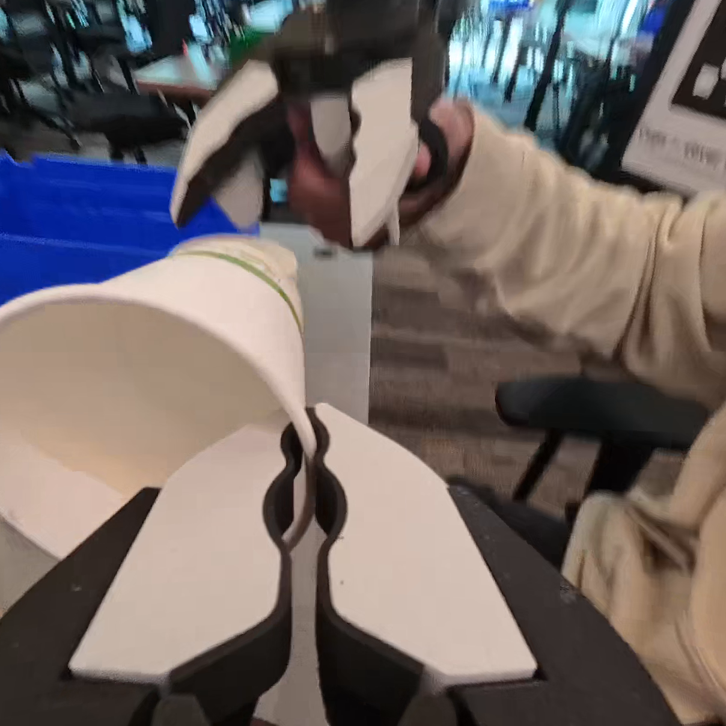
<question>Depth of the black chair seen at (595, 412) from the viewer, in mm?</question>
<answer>535 mm</answer>
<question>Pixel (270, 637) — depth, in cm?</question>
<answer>6.2 cm</answer>
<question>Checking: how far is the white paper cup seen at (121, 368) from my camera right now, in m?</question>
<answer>0.133 m</answer>
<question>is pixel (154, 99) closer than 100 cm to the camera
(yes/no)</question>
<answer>no</answer>
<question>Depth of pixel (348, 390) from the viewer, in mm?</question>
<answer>445 mm</answer>
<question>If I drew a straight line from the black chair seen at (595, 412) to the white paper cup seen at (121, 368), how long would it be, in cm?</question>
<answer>50.8 cm</answer>
